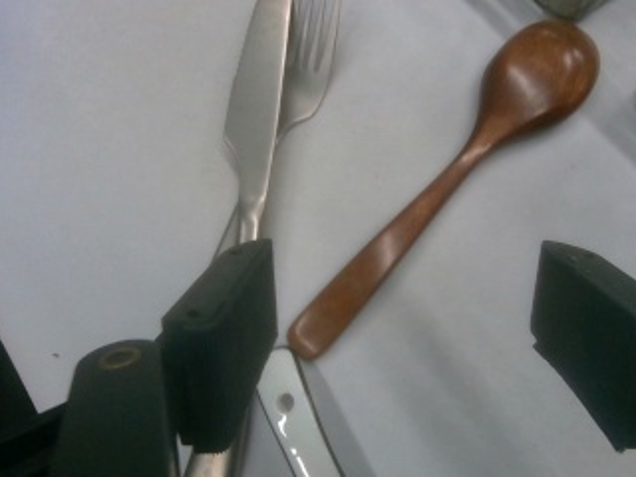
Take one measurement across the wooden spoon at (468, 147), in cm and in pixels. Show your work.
Physical span ≈ 16.9 cm
Opposite edges: (290, 326), (584, 32)
Span in pixels = √((584 − 290)² + (326 − 32)²) = 416 px
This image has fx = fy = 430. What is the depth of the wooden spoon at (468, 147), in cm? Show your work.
Distance = focal length × physical span ÷ span in pixels = 430 × 16.9 ÷ 416 = 17.5 cm
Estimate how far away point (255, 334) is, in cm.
8.3
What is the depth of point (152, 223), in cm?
17.5
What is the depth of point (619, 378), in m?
0.07
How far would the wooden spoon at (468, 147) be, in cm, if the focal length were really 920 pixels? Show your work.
Distance = focal length × physical span ÷ span in pixels = 920 × 16.9 ÷ 416 = 37.4 cm
